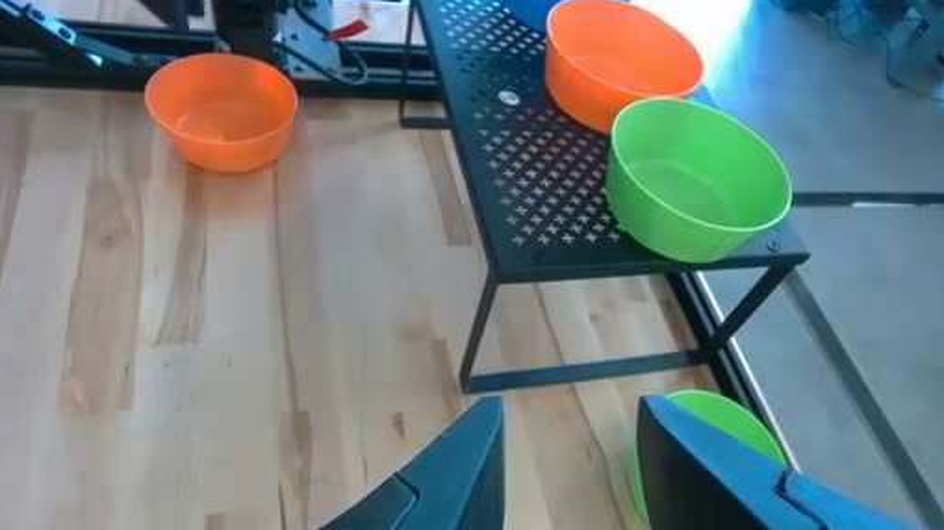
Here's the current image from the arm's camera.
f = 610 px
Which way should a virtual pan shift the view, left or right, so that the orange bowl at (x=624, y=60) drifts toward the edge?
Left
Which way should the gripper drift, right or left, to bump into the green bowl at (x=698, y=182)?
Right
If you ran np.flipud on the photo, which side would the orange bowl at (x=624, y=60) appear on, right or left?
Right
